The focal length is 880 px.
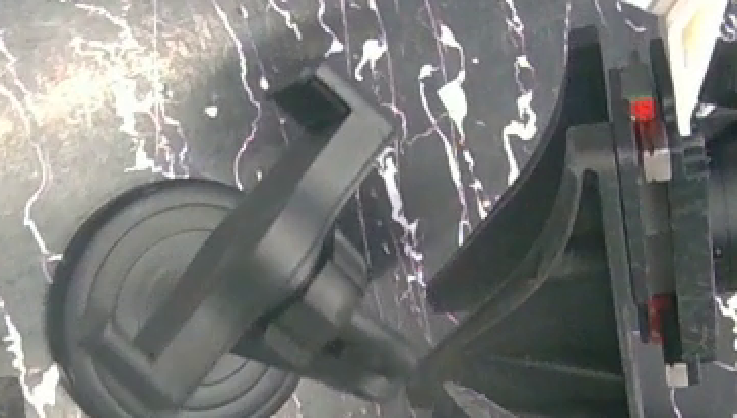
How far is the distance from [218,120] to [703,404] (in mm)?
327

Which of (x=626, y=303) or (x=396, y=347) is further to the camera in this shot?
(x=396, y=347)

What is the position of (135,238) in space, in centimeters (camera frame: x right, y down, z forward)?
(-9.3, 1.2, 34.1)

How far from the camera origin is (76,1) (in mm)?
340

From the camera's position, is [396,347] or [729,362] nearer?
[396,347]

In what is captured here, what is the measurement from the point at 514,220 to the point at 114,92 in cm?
16.4

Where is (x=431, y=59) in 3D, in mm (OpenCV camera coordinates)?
(27, -68, 426)

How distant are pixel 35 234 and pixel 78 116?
4.9cm

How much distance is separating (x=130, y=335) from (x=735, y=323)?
0.36 meters

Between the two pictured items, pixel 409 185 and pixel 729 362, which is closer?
pixel 409 185

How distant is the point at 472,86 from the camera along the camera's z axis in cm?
43.7

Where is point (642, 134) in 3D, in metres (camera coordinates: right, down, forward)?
(0.074, -0.020, 0.260)

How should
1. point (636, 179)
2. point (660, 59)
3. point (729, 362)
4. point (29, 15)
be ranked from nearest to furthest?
point (636, 179)
point (660, 59)
point (29, 15)
point (729, 362)

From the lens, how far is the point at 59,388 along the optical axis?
1.086 ft

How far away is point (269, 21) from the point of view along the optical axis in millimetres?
383

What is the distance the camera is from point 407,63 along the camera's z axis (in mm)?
418

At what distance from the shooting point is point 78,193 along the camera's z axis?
337 mm

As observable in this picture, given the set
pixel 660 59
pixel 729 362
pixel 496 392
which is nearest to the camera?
pixel 660 59

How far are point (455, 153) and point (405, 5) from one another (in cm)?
7.2

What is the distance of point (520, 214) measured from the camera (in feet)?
1.13

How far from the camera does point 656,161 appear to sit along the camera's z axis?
0.826ft

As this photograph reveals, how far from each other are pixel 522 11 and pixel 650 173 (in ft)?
0.72

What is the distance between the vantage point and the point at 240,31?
37.6 centimetres
